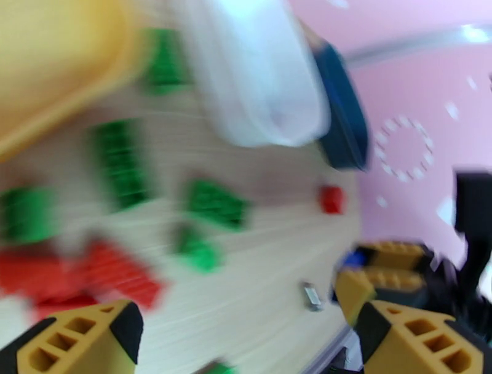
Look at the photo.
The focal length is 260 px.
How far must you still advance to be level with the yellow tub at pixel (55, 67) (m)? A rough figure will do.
0.11 m
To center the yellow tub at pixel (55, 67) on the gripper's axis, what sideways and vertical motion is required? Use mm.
Left by 150 mm / up by 108 mm
